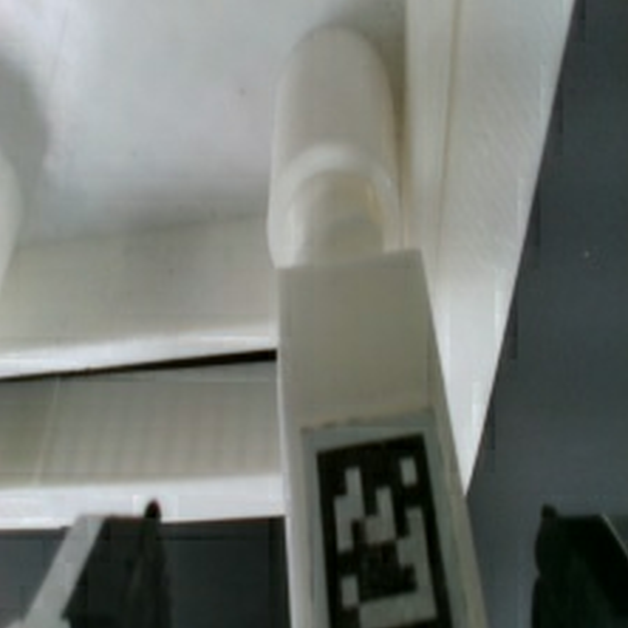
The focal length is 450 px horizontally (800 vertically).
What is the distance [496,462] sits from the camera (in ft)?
0.73

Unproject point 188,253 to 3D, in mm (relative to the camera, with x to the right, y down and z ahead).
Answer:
(-41, -11, 145)

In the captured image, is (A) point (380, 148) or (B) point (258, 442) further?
(B) point (258, 442)

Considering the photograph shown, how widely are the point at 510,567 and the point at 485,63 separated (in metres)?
0.24

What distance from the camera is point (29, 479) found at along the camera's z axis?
0.586ft

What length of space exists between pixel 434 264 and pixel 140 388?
0.13 m

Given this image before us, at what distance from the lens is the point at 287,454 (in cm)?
7.9

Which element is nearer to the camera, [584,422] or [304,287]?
[304,287]

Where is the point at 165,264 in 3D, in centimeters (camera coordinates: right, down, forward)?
(-4.8, -0.9, 14.4)

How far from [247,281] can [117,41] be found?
0.166 ft

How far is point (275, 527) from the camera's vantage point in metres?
0.26

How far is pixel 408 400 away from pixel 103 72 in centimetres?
9.8

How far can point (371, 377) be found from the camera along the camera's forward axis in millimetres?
83

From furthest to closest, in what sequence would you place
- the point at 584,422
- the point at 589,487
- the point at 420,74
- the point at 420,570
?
the point at 589,487 → the point at 584,422 → the point at 420,74 → the point at 420,570

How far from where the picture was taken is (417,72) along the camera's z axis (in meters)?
0.10

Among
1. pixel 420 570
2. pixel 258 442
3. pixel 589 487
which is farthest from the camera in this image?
pixel 589 487

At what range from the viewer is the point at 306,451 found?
0.259 ft

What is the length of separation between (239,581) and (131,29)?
23.7 cm

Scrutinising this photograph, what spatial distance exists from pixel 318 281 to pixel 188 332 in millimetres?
60

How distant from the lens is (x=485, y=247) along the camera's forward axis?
0.366ft

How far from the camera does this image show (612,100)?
127mm

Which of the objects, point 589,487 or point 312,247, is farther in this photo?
point 589,487

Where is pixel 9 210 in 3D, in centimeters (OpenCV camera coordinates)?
(-9.3, -1.8, 13.7)
